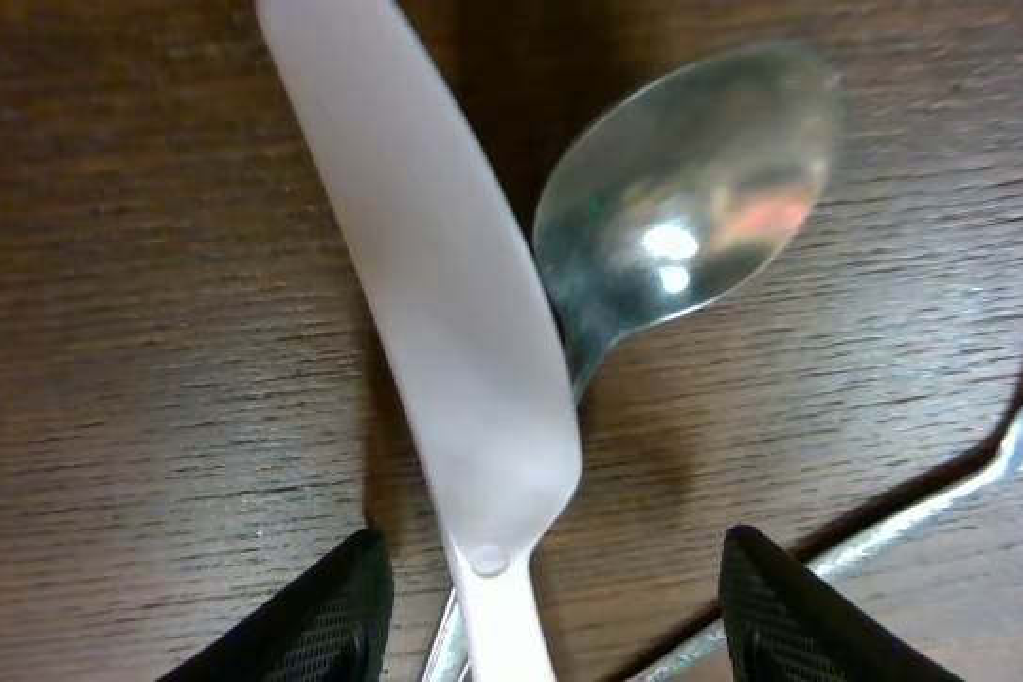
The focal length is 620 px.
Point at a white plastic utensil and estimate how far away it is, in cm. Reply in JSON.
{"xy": [448, 273], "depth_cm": 6.9}
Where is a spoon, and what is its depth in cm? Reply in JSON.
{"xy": [686, 180], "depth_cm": 6.6}
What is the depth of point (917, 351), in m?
0.090
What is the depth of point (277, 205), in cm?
7.0
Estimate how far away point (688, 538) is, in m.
0.105
